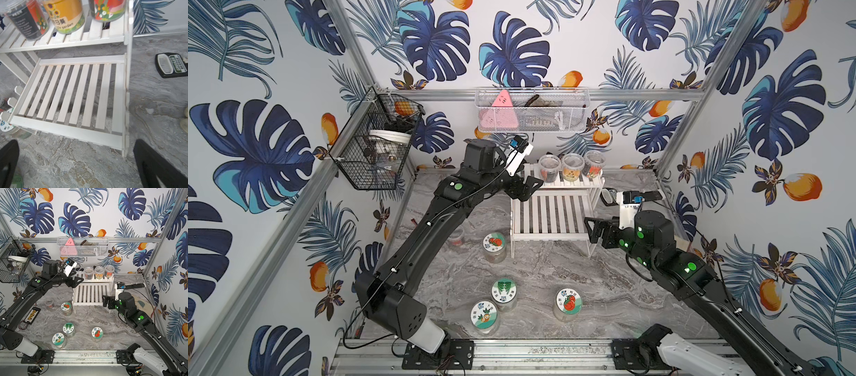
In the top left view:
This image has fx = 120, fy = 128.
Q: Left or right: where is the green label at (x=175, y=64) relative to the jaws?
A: right
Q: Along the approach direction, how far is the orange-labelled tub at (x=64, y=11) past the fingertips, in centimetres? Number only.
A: 13.5
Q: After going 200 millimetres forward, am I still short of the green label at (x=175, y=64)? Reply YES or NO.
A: YES.
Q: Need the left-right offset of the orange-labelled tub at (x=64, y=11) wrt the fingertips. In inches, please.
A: 0.9 to the left
